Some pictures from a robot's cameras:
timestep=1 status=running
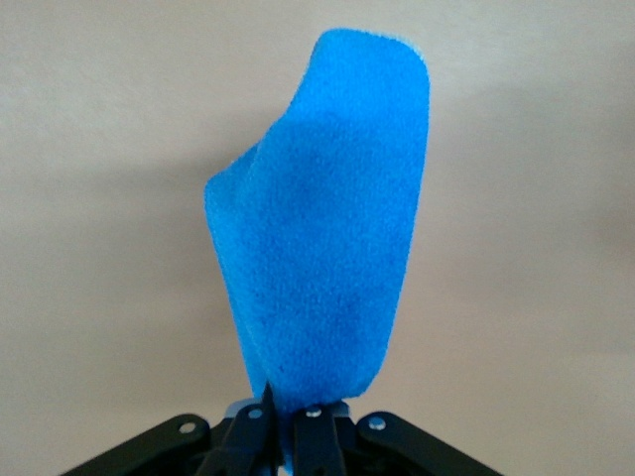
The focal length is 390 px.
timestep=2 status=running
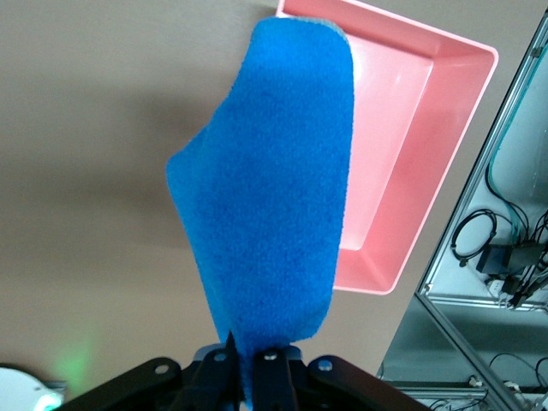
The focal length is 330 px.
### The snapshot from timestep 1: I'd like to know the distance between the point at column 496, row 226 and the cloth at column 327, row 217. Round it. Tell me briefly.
My estimate is 34 centimetres.

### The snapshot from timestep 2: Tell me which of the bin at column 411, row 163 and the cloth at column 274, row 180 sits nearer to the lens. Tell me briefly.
The cloth is the nearer one.

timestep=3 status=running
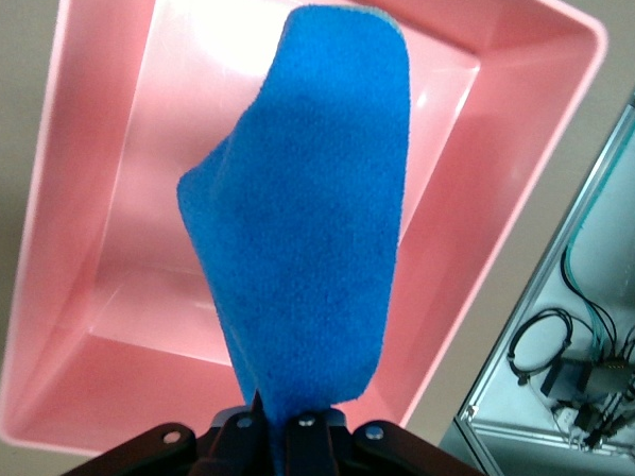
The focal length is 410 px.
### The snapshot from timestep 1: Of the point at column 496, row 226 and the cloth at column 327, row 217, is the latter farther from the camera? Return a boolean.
False

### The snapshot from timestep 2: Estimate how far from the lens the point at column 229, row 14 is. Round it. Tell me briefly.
Approximately 38 centimetres.

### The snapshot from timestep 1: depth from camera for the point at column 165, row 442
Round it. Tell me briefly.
Somewhere near 10 centimetres.

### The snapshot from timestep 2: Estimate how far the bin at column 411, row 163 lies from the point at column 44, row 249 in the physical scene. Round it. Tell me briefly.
About 53 centimetres.

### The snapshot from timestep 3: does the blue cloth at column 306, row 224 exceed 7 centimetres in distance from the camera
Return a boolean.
True

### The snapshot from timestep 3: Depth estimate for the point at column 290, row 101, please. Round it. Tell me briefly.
Close to 12 centimetres.

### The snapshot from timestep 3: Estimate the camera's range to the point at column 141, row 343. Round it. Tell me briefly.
About 32 centimetres.

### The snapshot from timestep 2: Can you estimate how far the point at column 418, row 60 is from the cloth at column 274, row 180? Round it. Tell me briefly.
The distance is about 41 centimetres.

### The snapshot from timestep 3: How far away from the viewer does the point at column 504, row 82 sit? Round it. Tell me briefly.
About 27 centimetres.

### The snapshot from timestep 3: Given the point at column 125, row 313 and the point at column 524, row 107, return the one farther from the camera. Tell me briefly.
The point at column 125, row 313, I'd say.

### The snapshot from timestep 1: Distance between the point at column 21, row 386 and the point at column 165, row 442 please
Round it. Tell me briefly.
About 54 centimetres apart.

